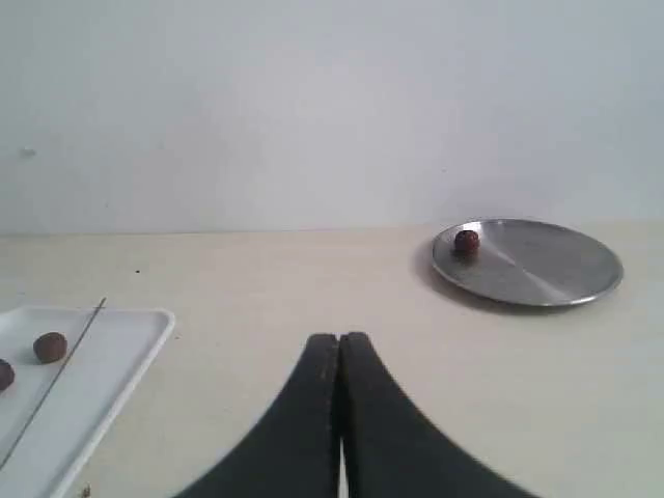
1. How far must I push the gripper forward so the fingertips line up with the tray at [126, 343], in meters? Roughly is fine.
0.32 meters
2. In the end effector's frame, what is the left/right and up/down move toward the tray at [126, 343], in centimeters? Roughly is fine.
Left by 19 centimeters, down by 20 centimeters
